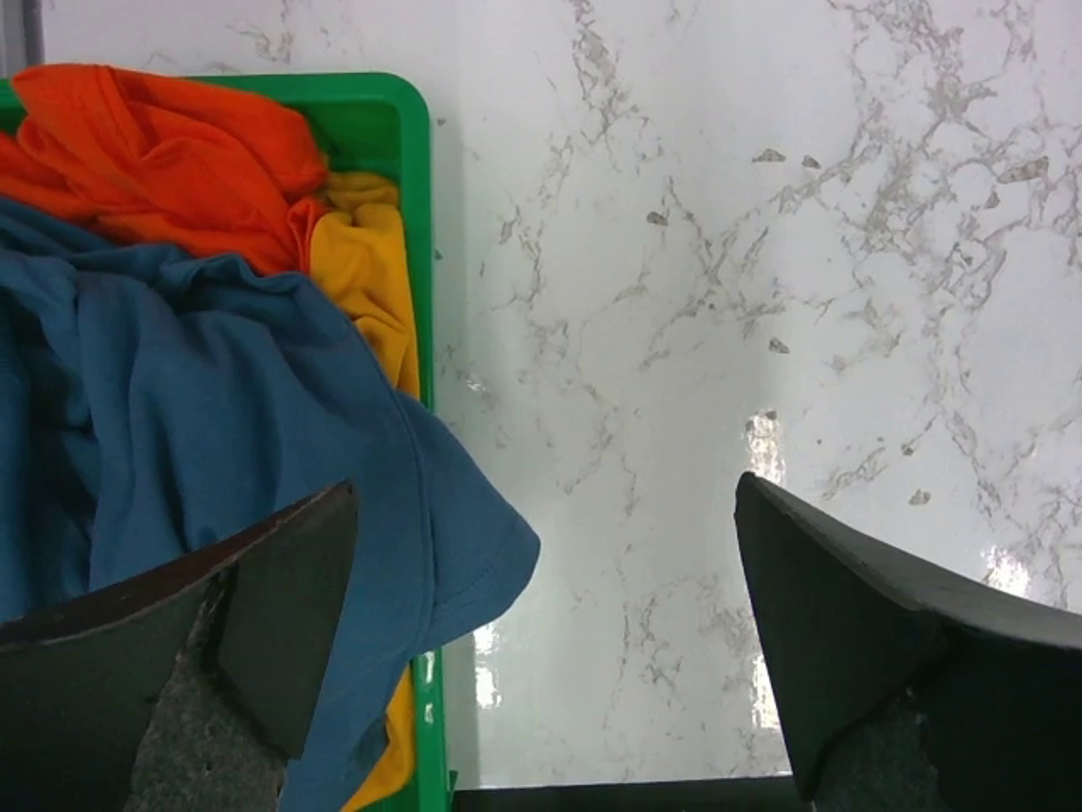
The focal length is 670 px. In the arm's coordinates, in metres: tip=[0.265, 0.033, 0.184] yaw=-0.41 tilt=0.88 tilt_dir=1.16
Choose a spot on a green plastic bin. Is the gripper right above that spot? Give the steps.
Green plastic bin: at (366, 117)
Spot straight below the gripper: (547, 446)
Gap right in the image ≈ -0.073 m
Gap up in the image ≈ 0.136 m
Image right, in the arm's axes = (cos(yaw), sin(yaw)) = (cos(-0.41), sin(-0.41)) = (0.917, -0.399)
Image up, in the arm's axes = (-sin(yaw), cos(yaw)) = (0.399, 0.917)
Move = gap right × image right + gap up × image up = -0.073 × (0.917, -0.399) + 0.136 × (0.399, 0.917) = (-0.013, 0.154) m
Goal = tip + move = (0.265, 0.033) + (-0.013, 0.154) = (0.252, 0.187) m
Distance to move = √((-0.013)² + 0.154²) = 0.155 m
Lined up (within 0.02 m)? 0.155 ≥ 0.02, so no
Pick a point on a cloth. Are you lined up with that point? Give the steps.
Cloth: at (212, 170)
Spot straight below the gripper: (547, 446)
Gap right in the image ≈ -0.122 m
Gap up in the image ≈ 0.105 m
Image right, in the arm's axes = (cos(yaw), sin(yaw)) = (cos(-0.41), sin(-0.41)) = (0.917, -0.399)
Image up, in the arm's axes = (-sin(yaw), cos(yaw)) = (0.399, 0.917)
Move = gap right × image right + gap up × image up = -0.122 × (0.917, -0.399) + 0.105 × (0.399, 0.917) = (-0.070, 0.145) m
Goal = tip + move = (0.265, 0.033) + (-0.070, 0.145) = (0.195, 0.178) m
Distance to move = √((-0.070)² + 0.145²) = 0.161 m
Lined up (within 0.02 m)? 0.161 ≥ 0.02, so no
